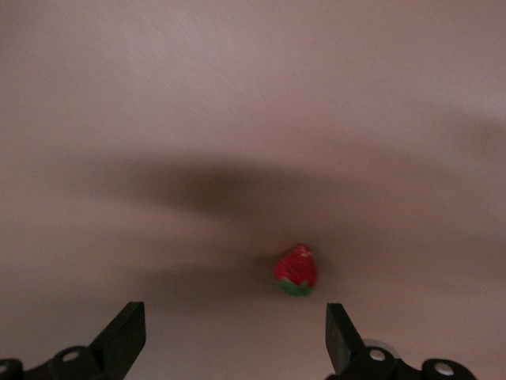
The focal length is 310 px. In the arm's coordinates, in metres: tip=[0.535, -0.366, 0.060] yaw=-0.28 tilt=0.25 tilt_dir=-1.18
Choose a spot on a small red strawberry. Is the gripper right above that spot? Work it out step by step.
Small red strawberry: at (296, 273)
Where the gripper would land: (227, 253)
Offset right in the picture ≈ 0.047 m
Offset up in the picture ≈ -0.012 m
Picture right, in the arm's axes = (cos(yaw), sin(yaw)) = (cos(-0.28), sin(-0.28)) = (0.961, -0.276)
Picture up, in the arm's axes = (-sin(yaw), cos(yaw)) = (0.276, 0.961)
Move = offset right · picture right + offset up · picture up = 0.047 · (0.961, -0.276) + (-0.012) · (0.276, 0.961) = (0.042, -0.025) m
Target = tip + move = (0.535, -0.366) + (0.042, -0.025) = (0.577, -0.391) m
Distance to move = √(0.042² + (-0.025)²) = 0.049 m
Lined up (within 0.02 m)? 0.049 ≥ 0.02, so no
